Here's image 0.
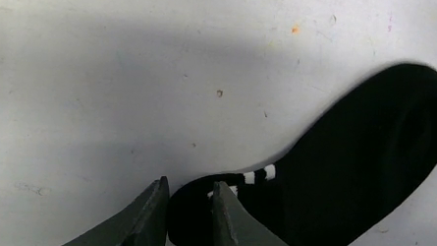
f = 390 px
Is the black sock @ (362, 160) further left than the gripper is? No
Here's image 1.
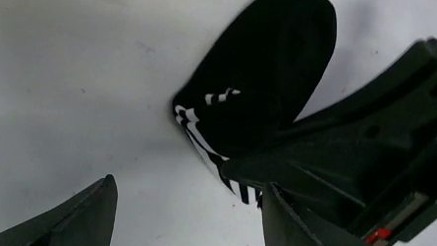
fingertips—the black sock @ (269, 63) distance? ~98 mm
